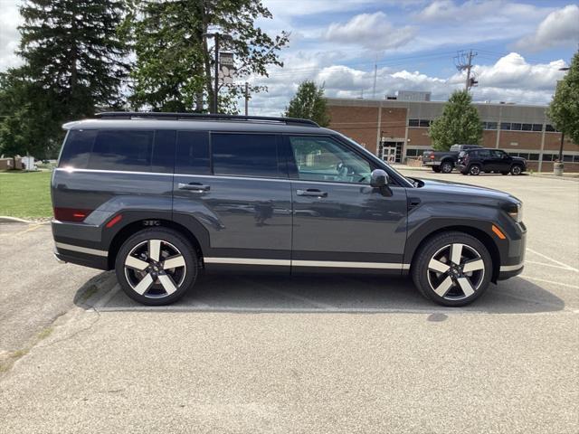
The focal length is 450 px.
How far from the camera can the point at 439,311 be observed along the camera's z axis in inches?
181

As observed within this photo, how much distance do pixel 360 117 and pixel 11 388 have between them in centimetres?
6327

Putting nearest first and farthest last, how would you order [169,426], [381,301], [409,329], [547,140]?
1. [169,426]
2. [409,329]
3. [381,301]
4. [547,140]

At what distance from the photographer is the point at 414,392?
10.00 feet

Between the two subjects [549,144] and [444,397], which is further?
[549,144]

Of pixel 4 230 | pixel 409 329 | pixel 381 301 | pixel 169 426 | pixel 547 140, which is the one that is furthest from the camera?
pixel 547 140

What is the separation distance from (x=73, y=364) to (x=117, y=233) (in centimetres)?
154

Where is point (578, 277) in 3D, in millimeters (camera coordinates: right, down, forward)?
(3885, 809, 6039)

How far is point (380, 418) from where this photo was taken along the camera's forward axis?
2.75 meters

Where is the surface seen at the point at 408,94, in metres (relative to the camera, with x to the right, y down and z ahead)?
(19.33, -19.92, 73.00)

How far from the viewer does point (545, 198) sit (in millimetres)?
16219

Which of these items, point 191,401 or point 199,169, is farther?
point 199,169

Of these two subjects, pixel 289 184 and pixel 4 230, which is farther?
pixel 4 230

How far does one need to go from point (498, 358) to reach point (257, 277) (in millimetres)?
2925

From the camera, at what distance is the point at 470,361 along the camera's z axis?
3.50m

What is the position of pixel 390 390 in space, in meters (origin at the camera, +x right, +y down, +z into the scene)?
(0.69, 1.18, 3.07)

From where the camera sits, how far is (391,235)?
455 cm

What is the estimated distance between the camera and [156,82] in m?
18.6

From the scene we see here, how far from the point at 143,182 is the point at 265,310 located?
1763 millimetres

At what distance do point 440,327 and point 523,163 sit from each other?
1230 inches

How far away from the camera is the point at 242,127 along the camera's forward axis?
15.2 ft

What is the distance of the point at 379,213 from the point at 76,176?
3042 millimetres

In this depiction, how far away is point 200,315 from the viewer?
14.3ft
